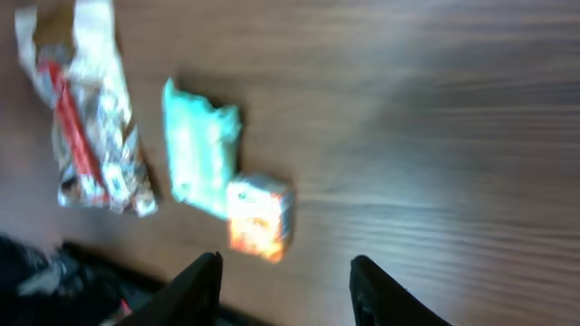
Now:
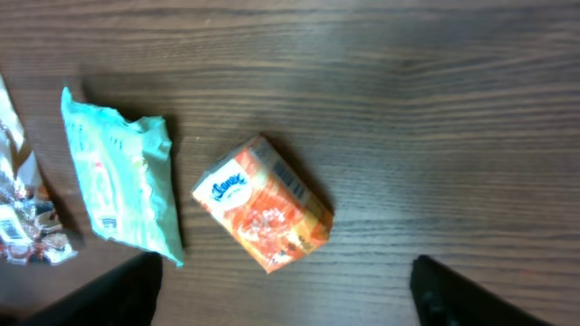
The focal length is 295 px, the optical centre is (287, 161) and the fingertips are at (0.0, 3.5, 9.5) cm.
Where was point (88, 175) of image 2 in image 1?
[176, 147]
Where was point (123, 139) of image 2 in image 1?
[206, 124]
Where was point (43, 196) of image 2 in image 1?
[139, 159]
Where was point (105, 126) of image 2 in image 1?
[194, 113]
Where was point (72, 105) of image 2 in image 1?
[173, 94]
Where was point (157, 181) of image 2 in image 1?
[226, 157]
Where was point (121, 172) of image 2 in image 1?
[201, 149]
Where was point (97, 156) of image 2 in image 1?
[186, 134]
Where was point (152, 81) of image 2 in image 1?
[233, 77]
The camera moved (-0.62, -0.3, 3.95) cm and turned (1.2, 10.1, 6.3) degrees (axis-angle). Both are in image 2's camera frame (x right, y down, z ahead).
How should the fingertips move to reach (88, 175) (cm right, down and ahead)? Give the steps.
In image 1: (176, 147)
Lens distortion: small, but the shift is too small to rely on once the turn is undone
Depth ~ 20.0 cm
Right of the camera ~ -13.7 cm
Down from the camera ~ 0.9 cm
Offset = (right, down, depth) - fingertips = (-13.7, 0.9, 20.0) - (0.0, 3.5, 9.5) = (-13.7, -2.6, 10.5) cm
If I closed now, would that point be between the fingertips? no
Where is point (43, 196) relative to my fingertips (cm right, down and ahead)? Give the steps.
In image 1: (139, 159)
Lens distortion: small, but the shift is too small to rely on once the turn is undone
Depth ~ 24.4 cm
Right of the camera ~ -20.5 cm
Down from the camera ~ 3.0 cm
Offset = (right, down, depth) - fingertips = (-20.5, 3.0, 24.4) - (0.0, 3.5, 9.5) = (-20.5, -0.5, 14.9) cm
If I closed now, would that point be between the fingertips? no
